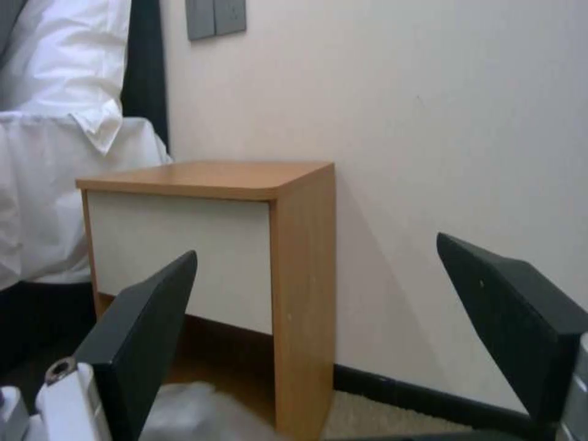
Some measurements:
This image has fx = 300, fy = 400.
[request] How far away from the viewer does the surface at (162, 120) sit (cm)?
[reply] 83.5 centimetres
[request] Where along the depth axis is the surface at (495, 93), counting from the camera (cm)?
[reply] 55.8 centimetres
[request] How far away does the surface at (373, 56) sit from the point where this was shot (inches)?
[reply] 24.8 inches
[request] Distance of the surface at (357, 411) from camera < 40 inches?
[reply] yes
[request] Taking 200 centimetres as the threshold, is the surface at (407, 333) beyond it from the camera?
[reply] no
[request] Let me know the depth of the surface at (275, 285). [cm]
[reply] 42.2 centimetres
